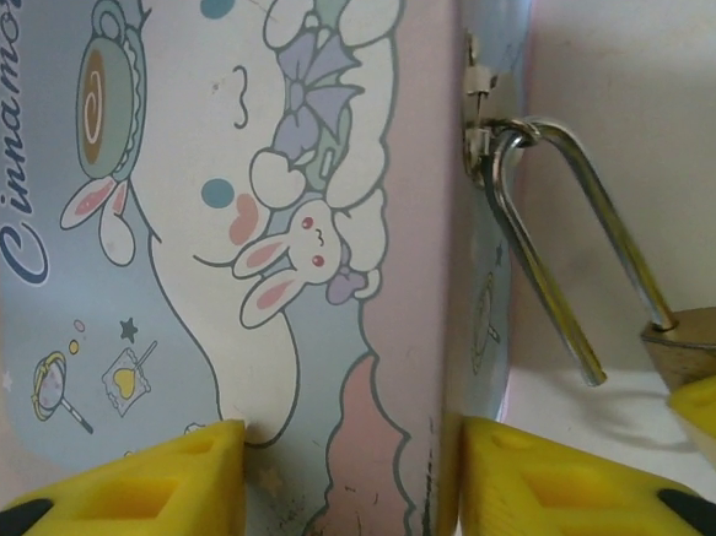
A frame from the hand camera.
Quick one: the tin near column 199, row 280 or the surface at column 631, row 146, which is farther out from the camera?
the surface at column 631, row 146
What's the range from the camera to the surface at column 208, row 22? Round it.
3 inches
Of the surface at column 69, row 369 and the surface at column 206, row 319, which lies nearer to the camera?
the surface at column 206, row 319
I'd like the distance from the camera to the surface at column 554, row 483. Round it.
3 inches
